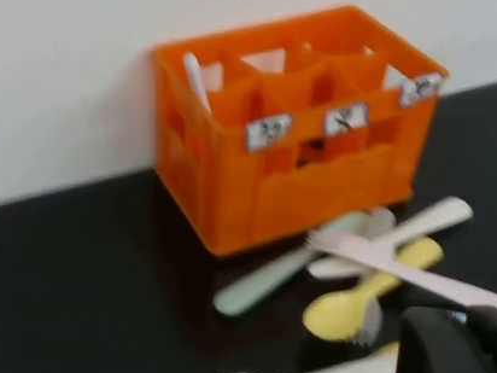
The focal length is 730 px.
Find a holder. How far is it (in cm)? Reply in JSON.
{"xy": [296, 132], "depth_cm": 51.9}
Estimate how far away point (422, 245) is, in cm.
58.8
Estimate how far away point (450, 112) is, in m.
0.752
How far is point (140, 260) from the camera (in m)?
0.572
